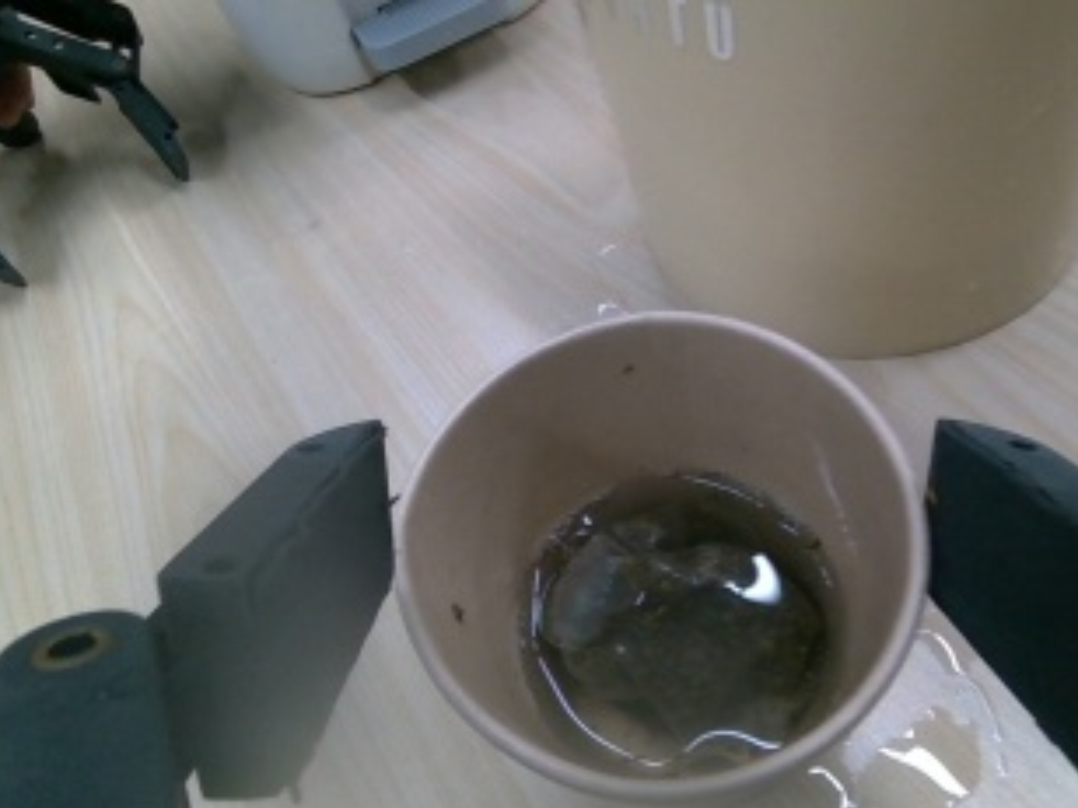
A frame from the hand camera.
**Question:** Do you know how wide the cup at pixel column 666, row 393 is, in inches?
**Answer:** 2.8 in.

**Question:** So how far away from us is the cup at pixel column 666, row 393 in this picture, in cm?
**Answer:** 13.8 cm.

